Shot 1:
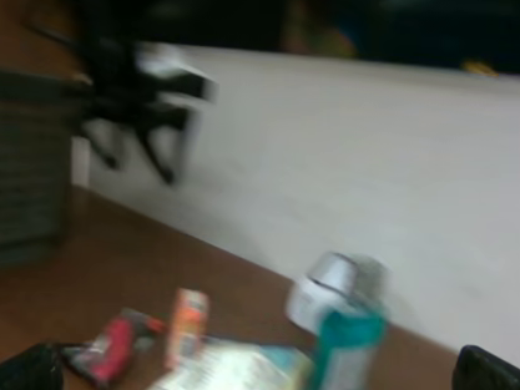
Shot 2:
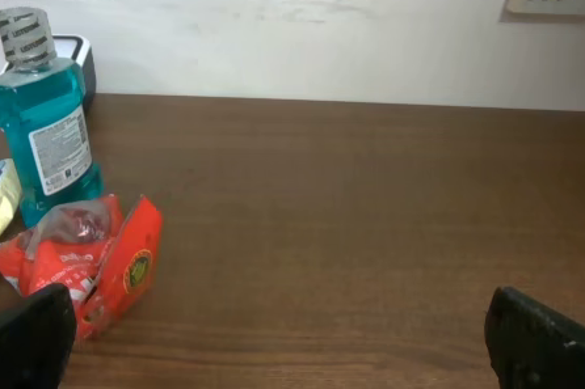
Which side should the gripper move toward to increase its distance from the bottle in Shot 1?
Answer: left
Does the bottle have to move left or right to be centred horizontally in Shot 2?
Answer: right
